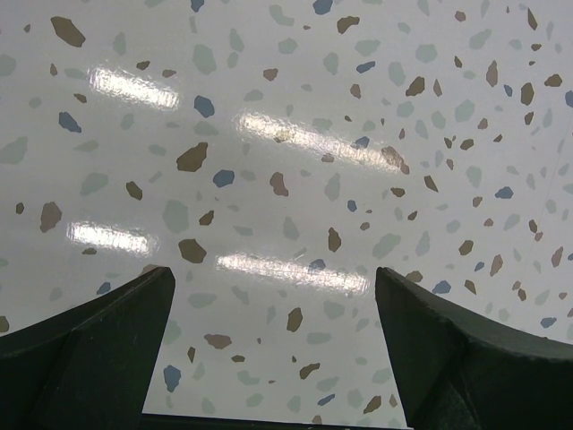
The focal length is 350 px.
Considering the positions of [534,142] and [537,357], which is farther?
[534,142]

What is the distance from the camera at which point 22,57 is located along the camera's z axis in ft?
0.70

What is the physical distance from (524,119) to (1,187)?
0.41 meters

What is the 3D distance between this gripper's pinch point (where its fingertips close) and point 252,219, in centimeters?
11.6

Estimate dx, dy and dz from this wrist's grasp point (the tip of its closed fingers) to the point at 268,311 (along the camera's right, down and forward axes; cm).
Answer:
(-1.1, 4.9, 12.5)

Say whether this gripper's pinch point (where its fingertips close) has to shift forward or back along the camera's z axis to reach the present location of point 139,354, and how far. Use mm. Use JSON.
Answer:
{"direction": "back", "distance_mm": 35}

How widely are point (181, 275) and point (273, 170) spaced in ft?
0.33

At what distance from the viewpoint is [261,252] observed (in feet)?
0.87

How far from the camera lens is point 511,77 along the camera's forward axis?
0.30 metres

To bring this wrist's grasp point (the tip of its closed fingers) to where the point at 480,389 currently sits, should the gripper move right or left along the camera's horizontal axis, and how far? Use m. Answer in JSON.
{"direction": "right", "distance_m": 0.046}

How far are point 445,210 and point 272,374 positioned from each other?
0.20 metres

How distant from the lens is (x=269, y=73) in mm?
249

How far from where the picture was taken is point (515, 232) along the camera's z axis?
1.052 ft

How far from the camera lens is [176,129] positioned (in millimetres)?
239

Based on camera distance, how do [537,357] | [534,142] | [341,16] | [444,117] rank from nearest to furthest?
[537,357] < [341,16] < [444,117] < [534,142]

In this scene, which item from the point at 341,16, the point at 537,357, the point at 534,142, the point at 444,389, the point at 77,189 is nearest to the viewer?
the point at 537,357

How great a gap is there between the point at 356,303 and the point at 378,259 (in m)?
0.04

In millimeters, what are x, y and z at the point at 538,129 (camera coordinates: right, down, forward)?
(222, -80, 312)

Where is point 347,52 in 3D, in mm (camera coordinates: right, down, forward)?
(42, -124, 260)

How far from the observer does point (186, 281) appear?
255mm

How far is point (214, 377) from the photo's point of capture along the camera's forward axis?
0.884ft

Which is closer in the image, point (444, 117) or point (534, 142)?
point (444, 117)

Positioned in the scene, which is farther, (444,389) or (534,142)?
(534,142)

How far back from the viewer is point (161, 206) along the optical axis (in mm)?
244

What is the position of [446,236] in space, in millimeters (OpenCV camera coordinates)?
(134, 16, 303)

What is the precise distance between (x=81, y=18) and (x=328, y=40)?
16.4 centimetres

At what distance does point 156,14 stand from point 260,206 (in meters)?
0.14
